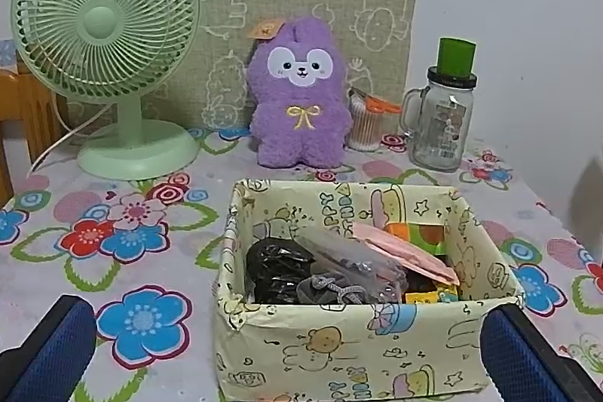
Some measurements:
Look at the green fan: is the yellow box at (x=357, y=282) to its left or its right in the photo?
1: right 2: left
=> 1
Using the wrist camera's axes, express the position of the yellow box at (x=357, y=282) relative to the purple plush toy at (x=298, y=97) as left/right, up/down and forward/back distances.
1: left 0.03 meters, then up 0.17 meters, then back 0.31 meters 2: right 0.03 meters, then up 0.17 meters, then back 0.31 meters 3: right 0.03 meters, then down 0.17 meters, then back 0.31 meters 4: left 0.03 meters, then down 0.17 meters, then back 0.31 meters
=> 3
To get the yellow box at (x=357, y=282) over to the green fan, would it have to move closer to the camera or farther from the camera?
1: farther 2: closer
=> 1
